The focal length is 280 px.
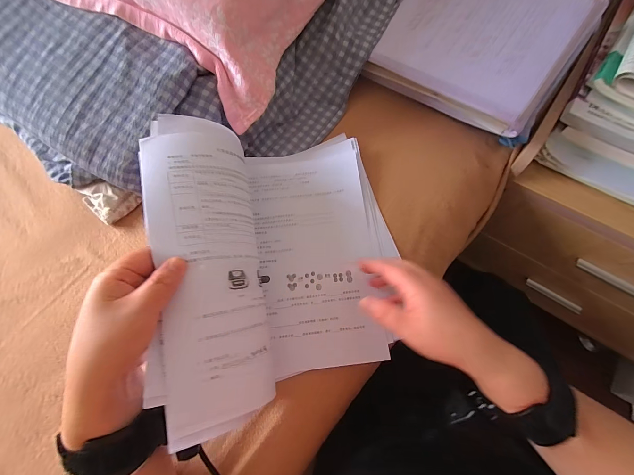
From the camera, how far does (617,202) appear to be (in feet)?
1.34

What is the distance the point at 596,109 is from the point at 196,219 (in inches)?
21.80

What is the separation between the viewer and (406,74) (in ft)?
1.34

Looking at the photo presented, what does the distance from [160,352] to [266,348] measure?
0.09m

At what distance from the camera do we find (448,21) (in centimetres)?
40.4

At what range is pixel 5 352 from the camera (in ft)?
1.14

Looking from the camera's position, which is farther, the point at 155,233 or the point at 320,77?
the point at 320,77

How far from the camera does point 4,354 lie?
0.35m

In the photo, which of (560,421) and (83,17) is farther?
(83,17)

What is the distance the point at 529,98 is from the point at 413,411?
421 mm

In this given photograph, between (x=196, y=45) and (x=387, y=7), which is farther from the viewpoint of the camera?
(x=387, y=7)

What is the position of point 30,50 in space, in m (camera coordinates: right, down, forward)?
(-0.349, -0.228, 0.338)

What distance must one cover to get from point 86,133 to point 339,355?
16.00 inches

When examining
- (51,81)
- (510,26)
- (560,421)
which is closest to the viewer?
(560,421)

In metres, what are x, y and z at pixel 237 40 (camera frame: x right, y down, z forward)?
(-0.093, -0.231, 0.326)

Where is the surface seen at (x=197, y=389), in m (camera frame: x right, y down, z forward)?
(-0.098, 0.125, 0.227)

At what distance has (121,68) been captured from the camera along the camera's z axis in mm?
333

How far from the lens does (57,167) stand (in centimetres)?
41.1

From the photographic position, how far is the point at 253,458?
0.974 ft

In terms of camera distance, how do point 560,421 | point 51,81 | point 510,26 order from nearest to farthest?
point 560,421 < point 51,81 < point 510,26

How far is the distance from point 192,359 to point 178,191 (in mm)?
153

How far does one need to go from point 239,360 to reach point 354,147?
301mm

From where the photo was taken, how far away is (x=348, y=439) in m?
0.35
